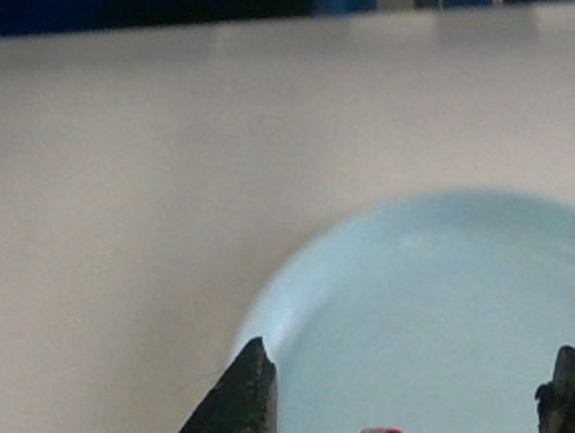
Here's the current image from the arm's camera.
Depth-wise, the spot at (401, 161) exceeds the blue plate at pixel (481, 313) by 6 cm.
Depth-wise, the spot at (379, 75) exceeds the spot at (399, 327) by 11 cm.
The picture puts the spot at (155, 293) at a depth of 36 cm.
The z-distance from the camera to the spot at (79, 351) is 35 cm.
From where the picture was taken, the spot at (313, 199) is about 38 cm away.
